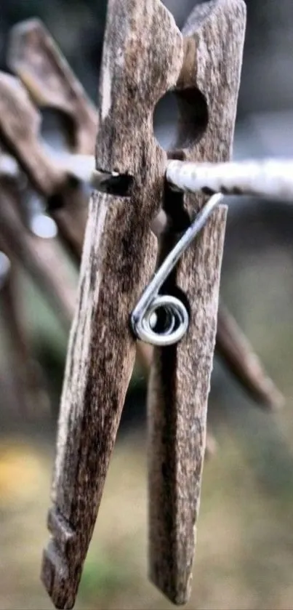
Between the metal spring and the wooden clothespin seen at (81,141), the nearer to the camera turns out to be the metal spring.
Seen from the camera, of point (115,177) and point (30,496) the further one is point (30,496).
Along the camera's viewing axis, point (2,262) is 0.185 meters out.
